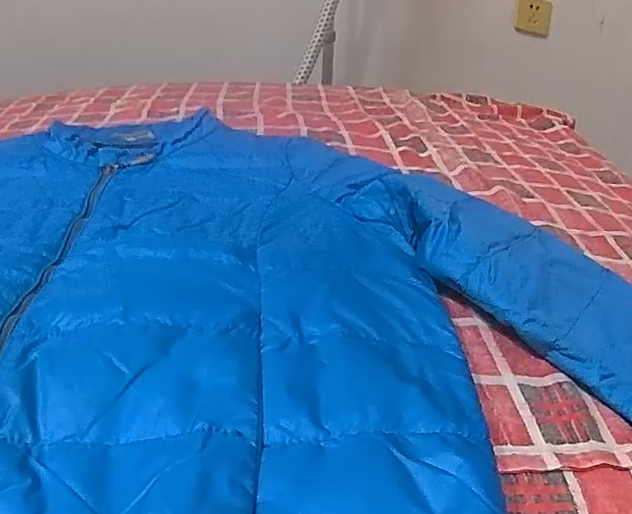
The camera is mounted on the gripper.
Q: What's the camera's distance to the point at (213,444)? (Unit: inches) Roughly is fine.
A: 8 in
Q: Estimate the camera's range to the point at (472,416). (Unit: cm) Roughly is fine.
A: 22 cm
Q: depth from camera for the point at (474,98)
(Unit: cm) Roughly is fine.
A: 90 cm
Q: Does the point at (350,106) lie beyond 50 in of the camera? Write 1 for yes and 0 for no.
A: 0
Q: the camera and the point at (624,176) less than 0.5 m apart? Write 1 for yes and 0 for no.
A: 0
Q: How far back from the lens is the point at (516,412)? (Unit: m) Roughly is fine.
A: 0.27 m
